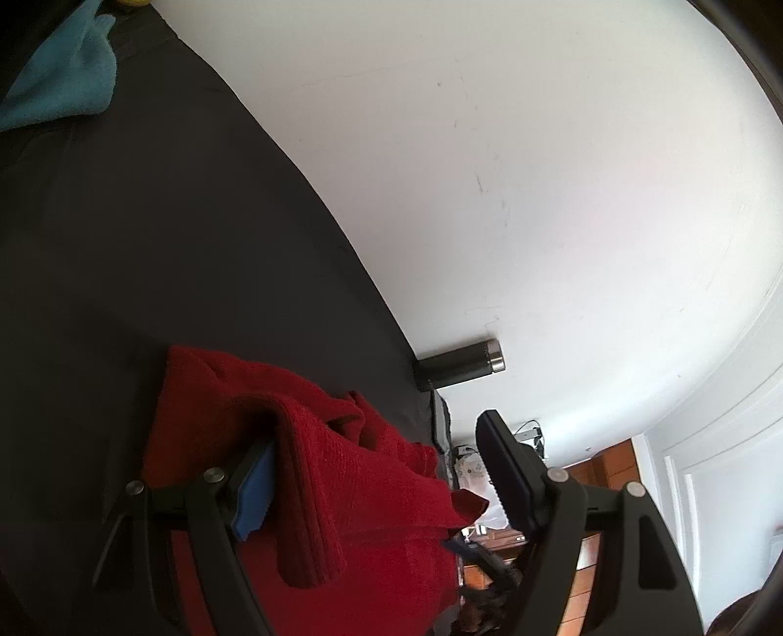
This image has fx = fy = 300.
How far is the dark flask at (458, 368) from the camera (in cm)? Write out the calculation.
Real size ~ 7.0 cm
Edge pixels: (453, 349), (463, 382)
Apparent size = sqrt((463 - 453)**2 + (382 - 349)**2) = 34 px
Distance = focal length * real size / apparent size = 300 * 7.0 / 34 = 61.8 cm
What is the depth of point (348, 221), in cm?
35.0
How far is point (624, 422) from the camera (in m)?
1.479
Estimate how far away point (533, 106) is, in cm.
21.6
